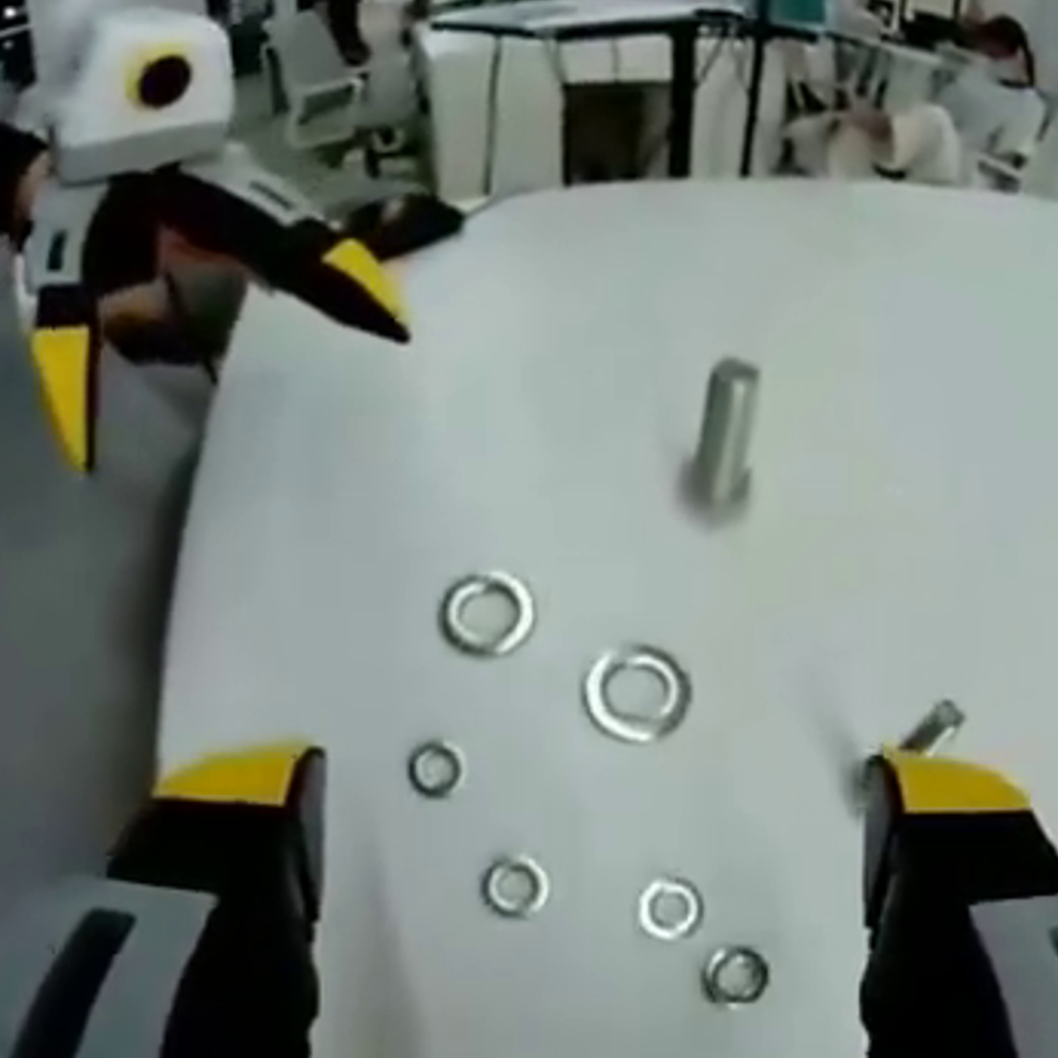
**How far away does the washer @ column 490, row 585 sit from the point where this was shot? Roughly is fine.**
approximately 24 centimeters

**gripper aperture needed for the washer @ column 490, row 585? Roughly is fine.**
approximately 3 centimeters

